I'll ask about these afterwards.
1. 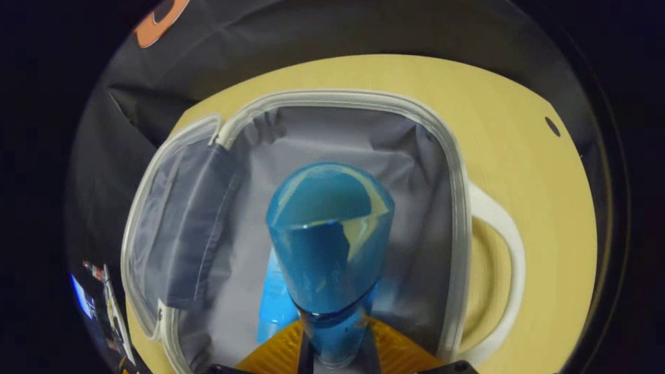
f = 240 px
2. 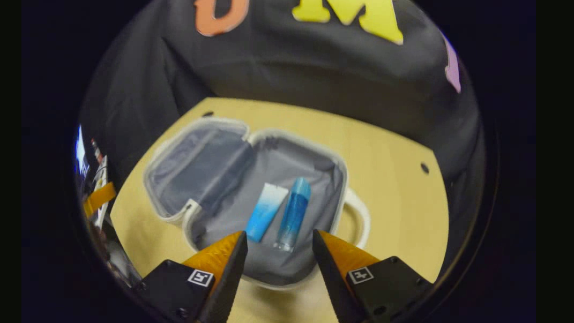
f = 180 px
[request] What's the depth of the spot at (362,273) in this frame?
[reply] From the lens, the spot at (362,273) is about 2.7 inches away.
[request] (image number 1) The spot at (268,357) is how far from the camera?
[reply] The estimated depth of the spot at (268,357) from the camera is 3.0 inches.
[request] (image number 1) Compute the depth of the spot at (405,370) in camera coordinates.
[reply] Seen from the camera, the spot at (405,370) lies at a depth of 2.5 inches.
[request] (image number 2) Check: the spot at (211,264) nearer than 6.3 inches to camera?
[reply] yes
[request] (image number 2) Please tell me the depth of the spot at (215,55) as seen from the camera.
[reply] The spot at (215,55) has a depth from the camera of 20.8 inches.
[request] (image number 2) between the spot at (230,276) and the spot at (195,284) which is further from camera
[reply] Of the spot at (230,276) and the spot at (195,284), the more distant from the viewpoint is the spot at (230,276).
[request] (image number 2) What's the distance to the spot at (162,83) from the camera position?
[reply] The spot at (162,83) lies at roughly 21.8 inches from the camera.
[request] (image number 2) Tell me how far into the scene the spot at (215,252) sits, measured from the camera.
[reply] The camera sees the spot at (215,252) at a depth of 3.9 inches.
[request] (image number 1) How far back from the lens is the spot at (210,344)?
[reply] The estimated depth of the spot at (210,344) from the camera is 6.3 inches.
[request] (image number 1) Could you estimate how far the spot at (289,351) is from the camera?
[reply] In camera coordinates, the spot at (289,351) has a depth of 3.3 inches.
